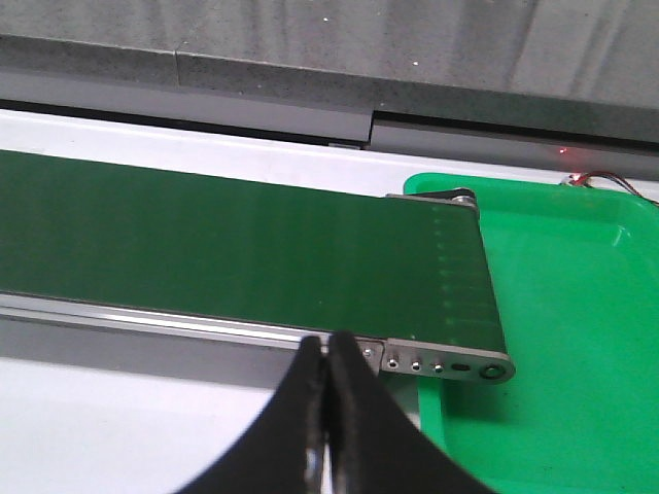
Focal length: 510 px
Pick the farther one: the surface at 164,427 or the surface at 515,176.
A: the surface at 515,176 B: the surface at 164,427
A
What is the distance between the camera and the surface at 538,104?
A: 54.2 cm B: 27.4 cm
A
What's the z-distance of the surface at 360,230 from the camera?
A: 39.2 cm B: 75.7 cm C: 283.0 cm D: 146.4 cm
A
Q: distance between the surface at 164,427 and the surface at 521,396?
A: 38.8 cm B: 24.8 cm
B
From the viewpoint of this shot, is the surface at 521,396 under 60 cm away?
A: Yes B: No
A
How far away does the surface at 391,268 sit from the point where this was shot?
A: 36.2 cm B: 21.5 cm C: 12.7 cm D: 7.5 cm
A
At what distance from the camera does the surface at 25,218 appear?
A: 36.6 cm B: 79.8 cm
A
